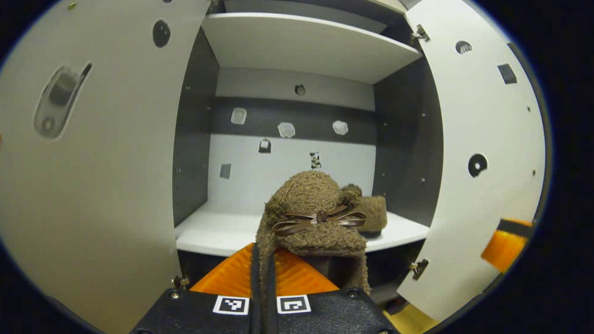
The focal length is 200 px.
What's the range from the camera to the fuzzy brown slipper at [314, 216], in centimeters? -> Estimated at 14.5 centimeters.
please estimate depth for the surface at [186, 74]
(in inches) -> It's about 9.6 inches away.
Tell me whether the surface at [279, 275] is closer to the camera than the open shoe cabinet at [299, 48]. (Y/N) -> Y
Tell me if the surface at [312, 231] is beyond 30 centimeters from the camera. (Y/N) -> N
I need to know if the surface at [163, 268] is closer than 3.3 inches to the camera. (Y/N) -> N
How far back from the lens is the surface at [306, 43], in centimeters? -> It's about 35.6 centimeters away.
